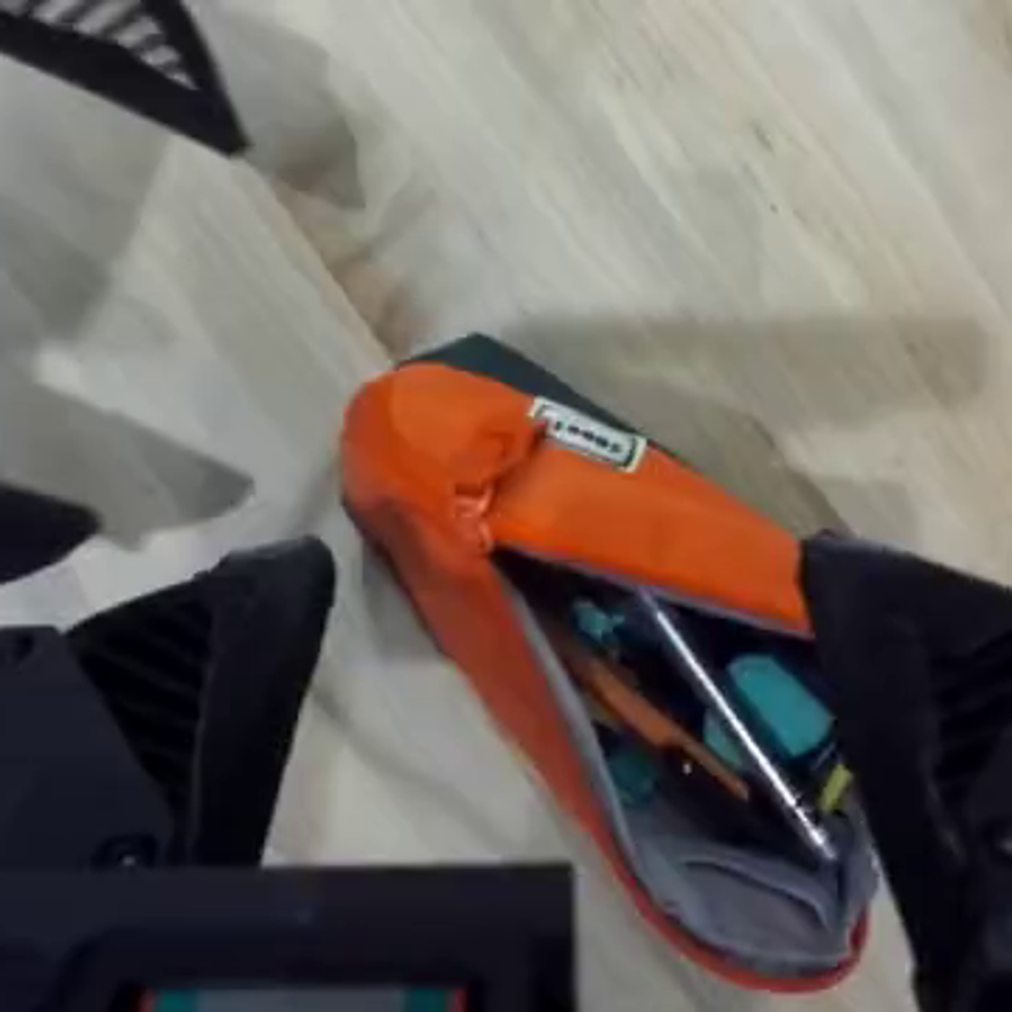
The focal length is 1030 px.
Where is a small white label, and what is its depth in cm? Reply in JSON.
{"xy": [580, 434], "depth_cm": 31.1}
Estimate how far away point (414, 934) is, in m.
0.094
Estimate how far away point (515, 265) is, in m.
0.349
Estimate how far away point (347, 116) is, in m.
0.346
